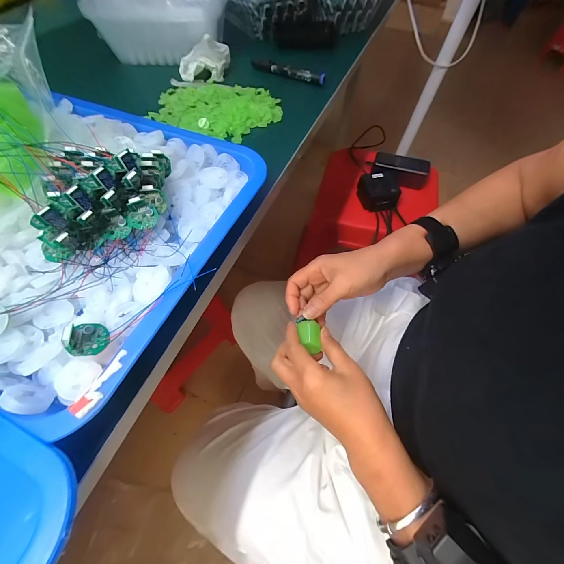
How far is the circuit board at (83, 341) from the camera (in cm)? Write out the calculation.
Edges: (62, 339), (110, 339)
Actual span parallel to the image plane ≈ 3.3 cm
Apparent span = 110 − 62 = 48 px
Focal length ≈ 270 px
Distance = focal length × actual span ÷ apparent span = 270 × 3.3 ÷ 48 = 18.6 cm
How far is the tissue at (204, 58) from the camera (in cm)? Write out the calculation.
Edges: (180, 61), (230, 61)
Actual span parallel to the image plane ≈ 7.5 cm
Apparent span = 230 − 180 = 50 px
Distance = focal length × actual span ÷ apparent span = 270 × 7.5 ÷ 50 = 40.5 cm
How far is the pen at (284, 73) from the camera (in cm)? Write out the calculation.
Edges: (251, 64), (324, 80)
Actual span parallel to the image plane ≈ 11.7 cm
Apparent span = √((324 − 251)² + (80 − 64)²) = 75 px
Distance = focal length × actual span ÷ apparent span = 270 × 11.7 ÷ 75 = 42.1 cm
